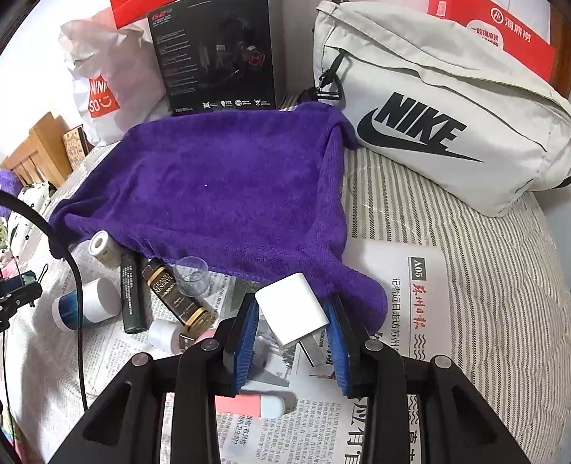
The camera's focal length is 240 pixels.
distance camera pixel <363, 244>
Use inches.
7.3 in, roughly.
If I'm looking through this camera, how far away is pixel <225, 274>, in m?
Looks like 0.182 m.
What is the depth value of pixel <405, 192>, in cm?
22.8 cm, roughly.
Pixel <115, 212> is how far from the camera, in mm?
Close to 231 mm.
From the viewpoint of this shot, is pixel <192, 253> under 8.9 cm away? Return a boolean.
false
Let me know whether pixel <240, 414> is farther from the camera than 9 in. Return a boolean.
false
